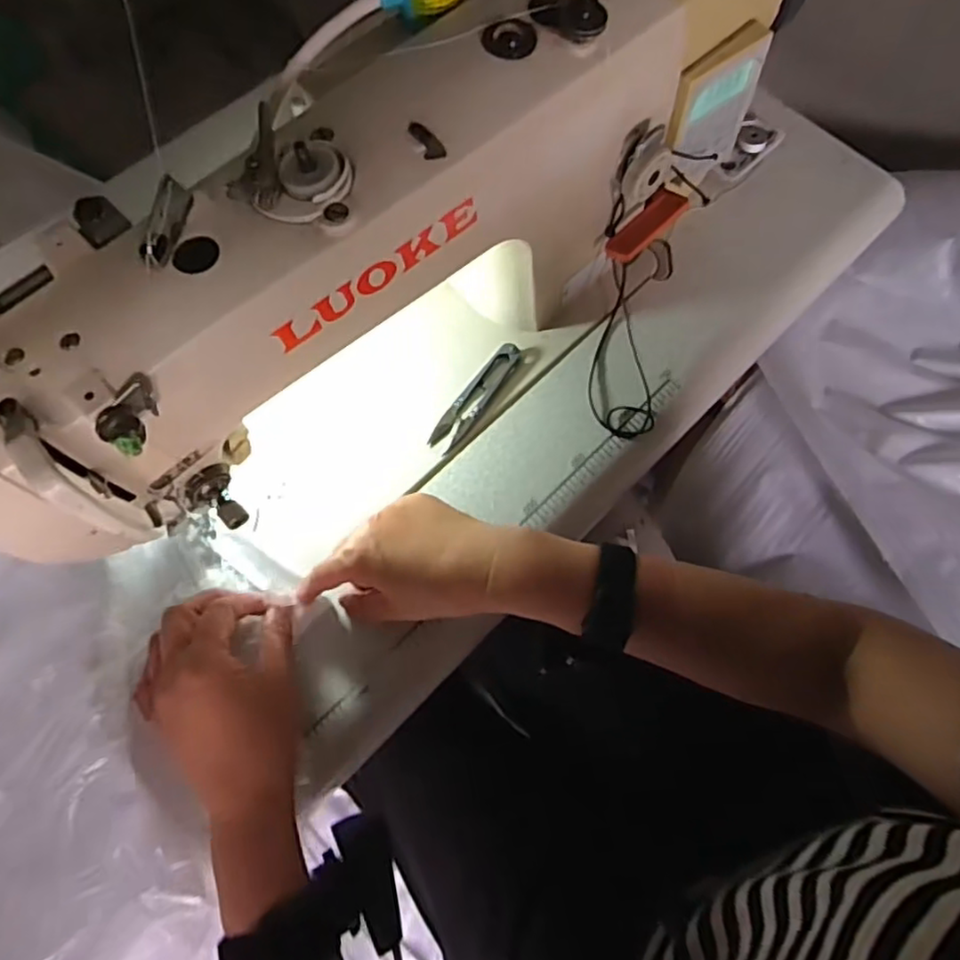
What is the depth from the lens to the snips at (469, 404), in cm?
50.5
